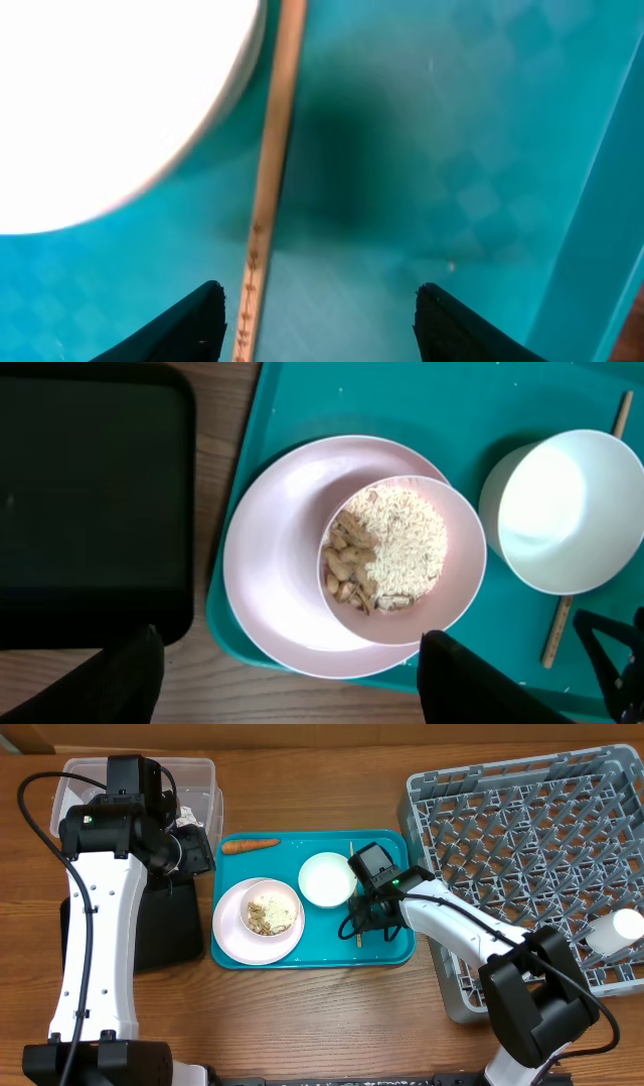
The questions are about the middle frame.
Determine the axial distance between the fingertips and the black tray seen at (x=22, y=498). (in mm) A rough figure will do. Leave out the unit.
191
How far must the end effector move forward until its tips are level with the plate seen at (x=280, y=562)? (in mm) A rough figure will do. Leave out the unit.
190
What lateral offset do the fingertips have to make up to be aligned with the plate seen at (x=280, y=562)? (in mm) A rough figure will do. Leave out the unit. Count left as positive.
9
